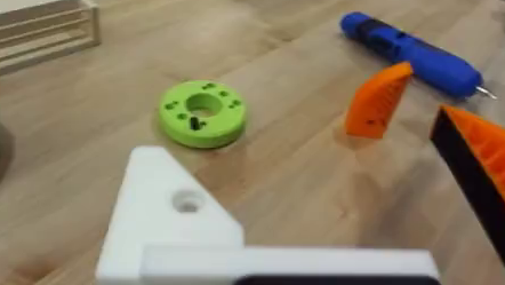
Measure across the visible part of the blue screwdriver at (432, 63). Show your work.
Actual size ≈ 21.7 cm
Edges: (347, 15), (492, 98)
Size in the image = √((492 − 347)² + (98 − 15)²) = 167 px
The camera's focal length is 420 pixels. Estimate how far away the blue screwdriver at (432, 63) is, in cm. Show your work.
Depth = focal length × actual size / size in the image = 420 × 21.7 / 167 = 54.6 cm
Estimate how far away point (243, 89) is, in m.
0.484
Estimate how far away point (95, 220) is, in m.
0.323
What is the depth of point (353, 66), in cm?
56.0
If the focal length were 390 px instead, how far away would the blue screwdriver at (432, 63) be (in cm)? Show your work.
Depth = focal length × actual size / size in the image = 390 × 21.7 / 167 = 50.7 cm
